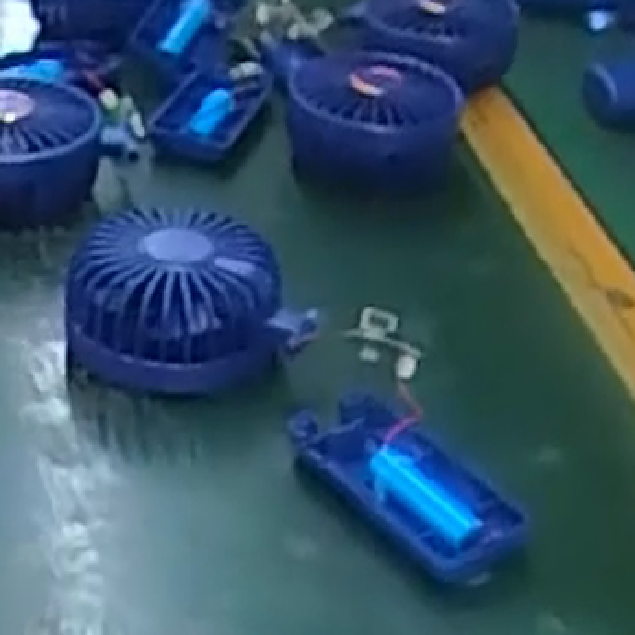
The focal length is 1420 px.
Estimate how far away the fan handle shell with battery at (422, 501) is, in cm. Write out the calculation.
Endpoints: (296, 413), (490, 574)
True span ≈ 9.1 cm
Span in pixels = √((490 − 296)² + (574 − 413)²) = 252 px
Depth = focal length × true span ÷ span in pixels = 1420 × 9.1 ÷ 252 = 51.3 cm
